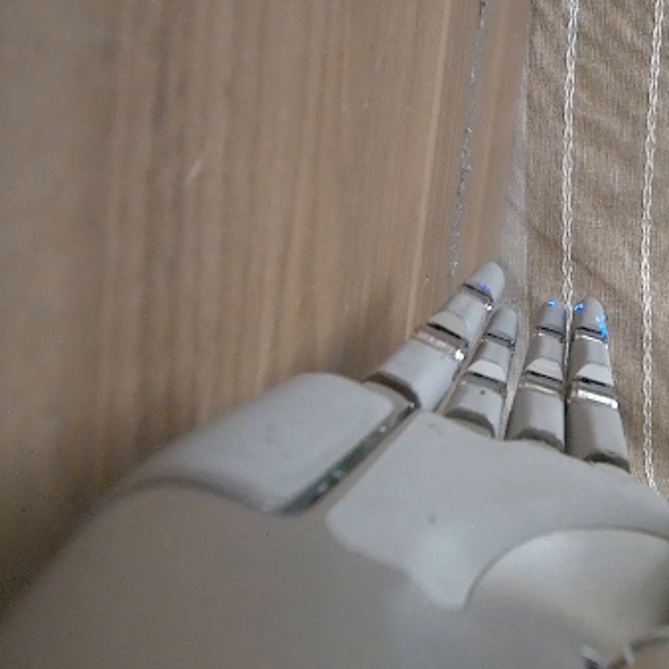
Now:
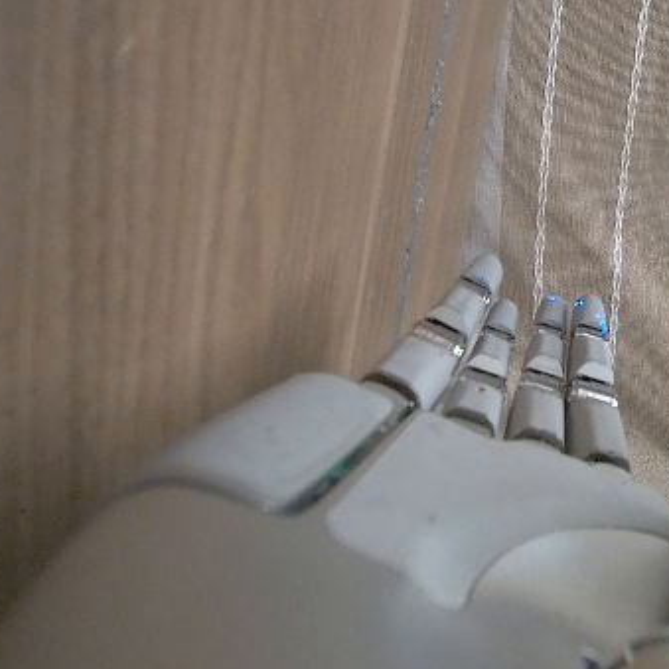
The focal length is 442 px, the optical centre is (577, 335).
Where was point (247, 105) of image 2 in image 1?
[303, 204]
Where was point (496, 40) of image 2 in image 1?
[514, 99]
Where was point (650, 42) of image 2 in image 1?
[663, 86]
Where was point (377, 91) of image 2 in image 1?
[416, 167]
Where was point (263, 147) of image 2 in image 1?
[317, 242]
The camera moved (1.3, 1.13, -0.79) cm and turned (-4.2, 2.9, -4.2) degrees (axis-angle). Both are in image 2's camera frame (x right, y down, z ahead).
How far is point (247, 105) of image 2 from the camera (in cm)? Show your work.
Same point in image 1: (303, 204)
Lens distortion: small, but non-square pixels can throw off triangulation
Depth ≈ 12.1 cm
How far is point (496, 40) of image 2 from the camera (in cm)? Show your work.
Same point in image 1: (514, 99)
Lens distortion: small, but non-square pixels can throw off triangulation
Depth ≈ 47.8 cm
